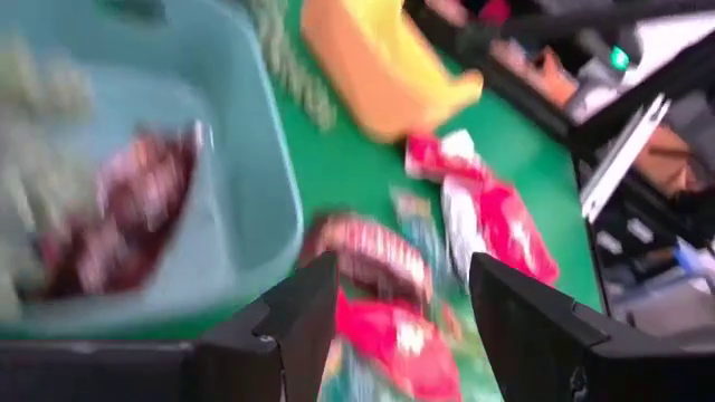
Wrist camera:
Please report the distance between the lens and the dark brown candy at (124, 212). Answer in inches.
6.1 inches, roughly.
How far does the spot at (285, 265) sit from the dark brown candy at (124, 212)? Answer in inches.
Close to 3.2 inches.
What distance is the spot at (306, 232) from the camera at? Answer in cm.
It's 20.8 centimeters away.
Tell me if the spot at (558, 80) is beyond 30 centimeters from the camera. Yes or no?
yes
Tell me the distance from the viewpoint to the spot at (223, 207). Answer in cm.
18.6 centimeters, roughly.
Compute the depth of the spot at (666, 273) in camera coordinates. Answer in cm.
Approximately 89.2 centimeters.
